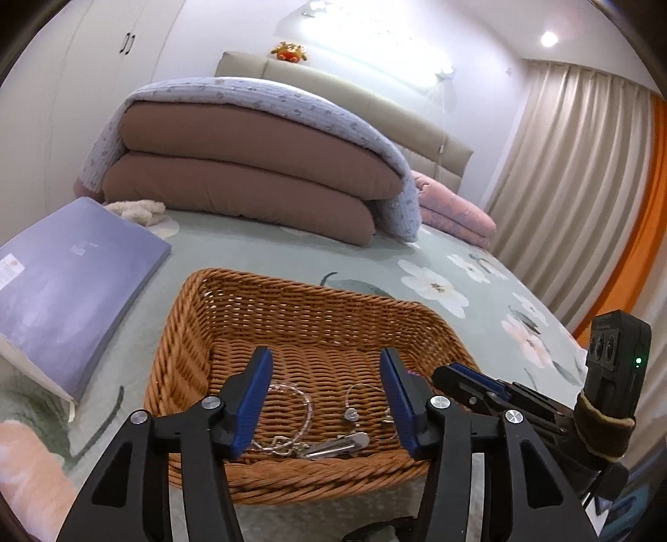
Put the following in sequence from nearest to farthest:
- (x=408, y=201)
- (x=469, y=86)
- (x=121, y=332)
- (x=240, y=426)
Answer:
1. (x=240, y=426)
2. (x=121, y=332)
3. (x=408, y=201)
4. (x=469, y=86)

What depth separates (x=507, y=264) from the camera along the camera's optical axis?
1.684 metres

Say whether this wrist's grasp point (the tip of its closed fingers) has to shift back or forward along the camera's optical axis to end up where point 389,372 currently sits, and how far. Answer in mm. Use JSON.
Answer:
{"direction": "back", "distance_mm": 33}

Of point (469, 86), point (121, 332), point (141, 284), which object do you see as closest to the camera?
point (121, 332)

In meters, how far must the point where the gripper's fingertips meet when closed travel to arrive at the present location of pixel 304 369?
0.110

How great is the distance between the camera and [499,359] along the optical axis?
1.261 feet

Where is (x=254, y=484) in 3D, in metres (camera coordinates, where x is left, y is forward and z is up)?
(0.036, 0.092, -0.095)

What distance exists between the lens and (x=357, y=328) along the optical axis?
0.278 meters

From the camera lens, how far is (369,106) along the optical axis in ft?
4.260

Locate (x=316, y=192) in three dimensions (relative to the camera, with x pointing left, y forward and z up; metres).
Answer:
(0.025, 0.504, 0.191)

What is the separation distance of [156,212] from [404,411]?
447 millimetres

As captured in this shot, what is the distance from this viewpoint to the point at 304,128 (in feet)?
1.427

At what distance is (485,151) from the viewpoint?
1.717 m

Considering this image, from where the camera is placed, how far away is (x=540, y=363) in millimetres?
433

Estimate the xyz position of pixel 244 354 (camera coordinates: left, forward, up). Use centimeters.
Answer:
(7.6, 22.0, -6.2)

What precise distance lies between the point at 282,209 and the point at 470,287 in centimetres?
53.8

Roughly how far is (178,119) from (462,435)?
0.534m

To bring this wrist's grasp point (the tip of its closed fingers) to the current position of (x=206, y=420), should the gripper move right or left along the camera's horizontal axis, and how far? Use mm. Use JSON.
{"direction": "left", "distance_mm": 38}

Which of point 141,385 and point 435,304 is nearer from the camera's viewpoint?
point 141,385

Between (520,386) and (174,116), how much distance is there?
1.998 feet

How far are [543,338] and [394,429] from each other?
713 mm

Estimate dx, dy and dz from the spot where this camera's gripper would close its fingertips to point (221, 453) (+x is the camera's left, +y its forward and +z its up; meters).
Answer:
(0.032, -0.069, -0.016)

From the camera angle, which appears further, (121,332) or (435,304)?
(435,304)

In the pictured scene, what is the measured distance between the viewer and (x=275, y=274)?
367mm

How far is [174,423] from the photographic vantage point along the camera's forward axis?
0.212 feet

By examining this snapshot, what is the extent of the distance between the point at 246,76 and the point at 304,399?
159.9 cm

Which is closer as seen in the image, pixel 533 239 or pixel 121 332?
pixel 121 332
